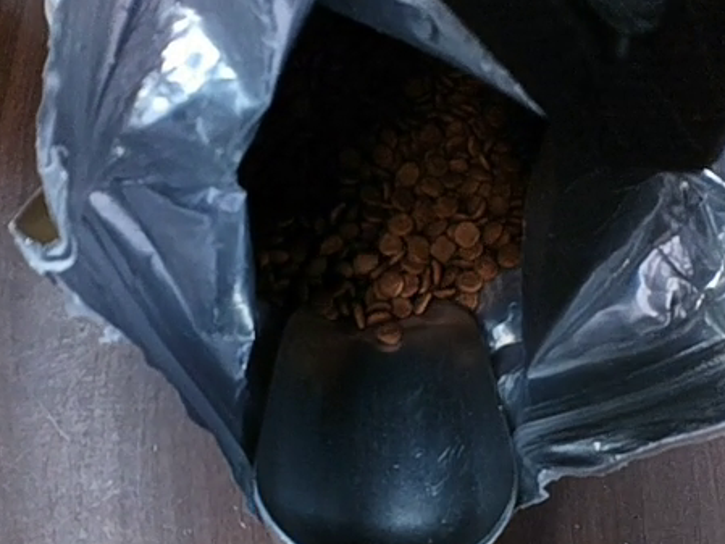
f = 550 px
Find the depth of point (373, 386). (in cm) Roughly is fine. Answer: Roughly 13 cm.
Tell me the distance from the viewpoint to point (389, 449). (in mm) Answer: That's 109 mm.
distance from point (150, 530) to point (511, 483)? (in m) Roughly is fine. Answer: approx 0.14 m
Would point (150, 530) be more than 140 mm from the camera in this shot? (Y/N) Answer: Y
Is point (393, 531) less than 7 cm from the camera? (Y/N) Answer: N
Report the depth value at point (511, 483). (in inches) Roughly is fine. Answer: 4 in.
